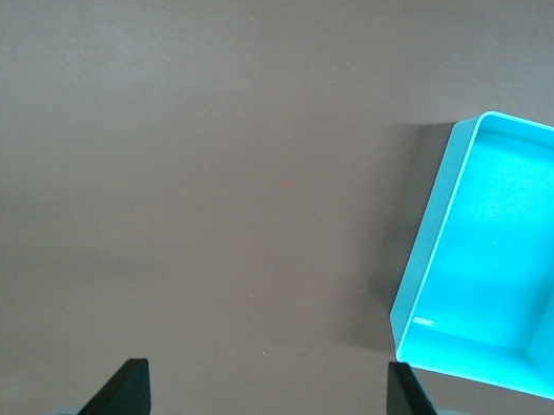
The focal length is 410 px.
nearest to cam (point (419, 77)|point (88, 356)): Point (419, 77)
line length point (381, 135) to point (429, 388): 39.7 cm
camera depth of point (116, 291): 61.4 cm
